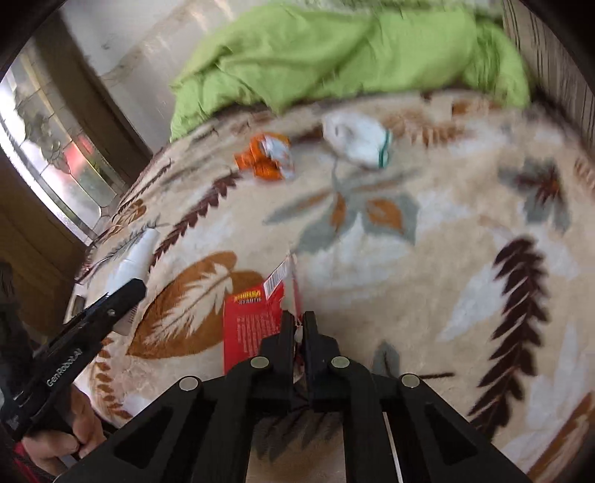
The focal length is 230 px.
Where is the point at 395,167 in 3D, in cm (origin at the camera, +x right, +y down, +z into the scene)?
(11.8, -10.3, 22.9)

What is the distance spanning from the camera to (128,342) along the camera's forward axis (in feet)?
0.660

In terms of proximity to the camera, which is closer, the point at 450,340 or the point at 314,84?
the point at 450,340

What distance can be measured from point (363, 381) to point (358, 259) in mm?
124

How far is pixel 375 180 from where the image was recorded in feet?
0.749

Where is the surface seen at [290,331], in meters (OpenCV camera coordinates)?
(-0.001, 0.035, 0.102)

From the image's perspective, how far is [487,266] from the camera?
129 mm

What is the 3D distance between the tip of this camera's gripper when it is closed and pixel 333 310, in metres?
0.041

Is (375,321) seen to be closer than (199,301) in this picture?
Yes

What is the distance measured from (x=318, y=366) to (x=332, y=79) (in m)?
0.556

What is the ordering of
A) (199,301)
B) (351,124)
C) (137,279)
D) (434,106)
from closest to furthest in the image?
(137,279) → (199,301) → (351,124) → (434,106)

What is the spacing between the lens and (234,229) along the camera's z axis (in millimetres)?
257

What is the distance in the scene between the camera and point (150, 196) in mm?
434

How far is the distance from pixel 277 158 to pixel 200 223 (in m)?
0.132

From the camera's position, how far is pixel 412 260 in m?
0.160

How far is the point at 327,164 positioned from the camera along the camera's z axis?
0.273 m

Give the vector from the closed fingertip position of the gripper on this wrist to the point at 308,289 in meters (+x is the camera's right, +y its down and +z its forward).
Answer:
(0.011, -0.011, 0.049)

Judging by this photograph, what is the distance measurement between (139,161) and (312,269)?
1164mm

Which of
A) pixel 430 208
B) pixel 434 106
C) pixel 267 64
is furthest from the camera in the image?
pixel 267 64

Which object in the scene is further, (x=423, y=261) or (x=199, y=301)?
(x=199, y=301)

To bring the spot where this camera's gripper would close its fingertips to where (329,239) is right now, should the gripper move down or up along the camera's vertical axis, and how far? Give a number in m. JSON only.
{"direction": "up", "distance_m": 0.052}

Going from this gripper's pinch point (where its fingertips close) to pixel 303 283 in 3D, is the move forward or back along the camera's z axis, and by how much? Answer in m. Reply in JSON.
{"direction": "forward", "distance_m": 0.054}

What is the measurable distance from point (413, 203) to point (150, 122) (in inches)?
50.00

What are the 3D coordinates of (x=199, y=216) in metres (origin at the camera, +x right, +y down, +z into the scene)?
(-0.133, -0.056, 0.299)

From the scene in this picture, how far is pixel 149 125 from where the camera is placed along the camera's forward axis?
2.879 feet

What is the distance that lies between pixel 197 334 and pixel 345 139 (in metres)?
0.265

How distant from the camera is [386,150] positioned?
0.221m
